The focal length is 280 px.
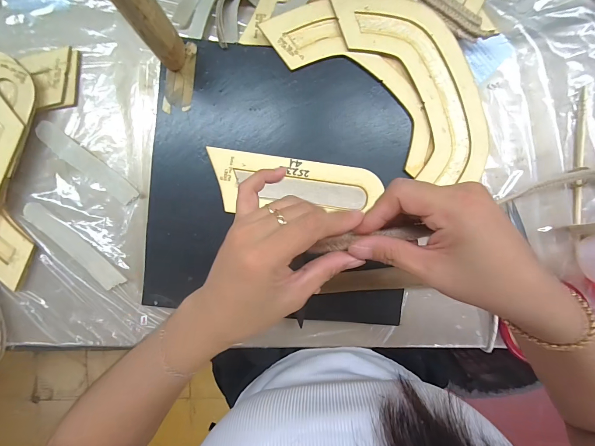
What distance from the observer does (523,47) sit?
1.088 feet

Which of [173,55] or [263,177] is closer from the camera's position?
[263,177]

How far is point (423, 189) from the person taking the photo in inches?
6.54

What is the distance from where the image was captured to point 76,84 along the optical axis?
337 millimetres

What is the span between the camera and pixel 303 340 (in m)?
0.358

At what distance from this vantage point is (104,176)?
1.126 feet

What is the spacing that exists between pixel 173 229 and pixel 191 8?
0.256 m

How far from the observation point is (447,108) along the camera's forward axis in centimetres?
31.3

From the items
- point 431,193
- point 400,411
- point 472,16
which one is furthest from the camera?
point 472,16

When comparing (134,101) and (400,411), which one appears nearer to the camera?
(400,411)

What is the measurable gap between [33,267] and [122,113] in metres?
0.221

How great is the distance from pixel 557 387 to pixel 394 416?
14.9cm

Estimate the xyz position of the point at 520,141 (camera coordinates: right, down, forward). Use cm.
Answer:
(27.1, -9.9, 34.4)

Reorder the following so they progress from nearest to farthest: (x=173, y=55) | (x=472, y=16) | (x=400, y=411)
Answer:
(x=400, y=411), (x=173, y=55), (x=472, y=16)

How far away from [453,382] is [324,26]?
0.856 m

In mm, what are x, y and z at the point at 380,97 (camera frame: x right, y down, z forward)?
(93, -142, 319)

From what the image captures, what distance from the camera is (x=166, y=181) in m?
0.324

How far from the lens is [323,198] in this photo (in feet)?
1.075

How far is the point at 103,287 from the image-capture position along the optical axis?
350 mm

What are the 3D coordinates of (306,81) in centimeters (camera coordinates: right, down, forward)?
(1.0, -15.9, 31.9)

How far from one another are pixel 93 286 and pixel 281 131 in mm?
299

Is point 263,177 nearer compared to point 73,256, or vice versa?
point 263,177

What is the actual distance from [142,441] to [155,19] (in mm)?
379
